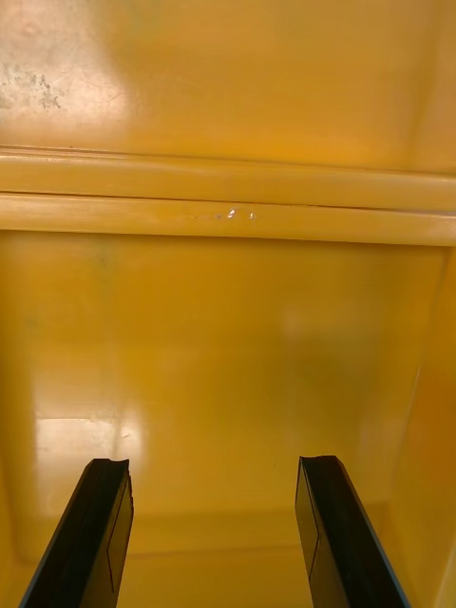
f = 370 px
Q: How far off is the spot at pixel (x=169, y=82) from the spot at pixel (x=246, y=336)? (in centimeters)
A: Roughly 15.9 centimeters.
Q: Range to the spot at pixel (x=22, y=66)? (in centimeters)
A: I'd say 19.3 centimeters.
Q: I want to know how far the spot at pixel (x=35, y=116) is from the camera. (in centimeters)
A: Estimated at 20.1 centimeters.
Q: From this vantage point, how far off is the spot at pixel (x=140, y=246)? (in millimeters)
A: Roughly 227 millimeters.
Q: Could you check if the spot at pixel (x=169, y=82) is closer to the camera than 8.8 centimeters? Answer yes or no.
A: no
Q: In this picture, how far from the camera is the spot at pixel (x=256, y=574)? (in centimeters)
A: That's 30.0 centimeters.
